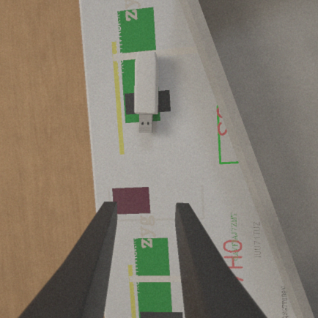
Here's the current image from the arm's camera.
Input: Which object lies further away from the lens, the spot at 58,241 or the plug near 146,89?
A) the spot at 58,241
B) the plug near 146,89
Output: A
Input: farther from camera: the spot at 28,286 than the spot at 137,22?
A) No
B) Yes
Output: B
Input: Please determine how far apart the spot at 28,286 and the plug near 146,89 are.
A) 957 millimeters
B) 676 millimeters
Output: A
Input: Which sits in front relative to the camera, the spot at 255,81 or the spot at 64,52?
A) the spot at 255,81
B) the spot at 64,52
Output: A
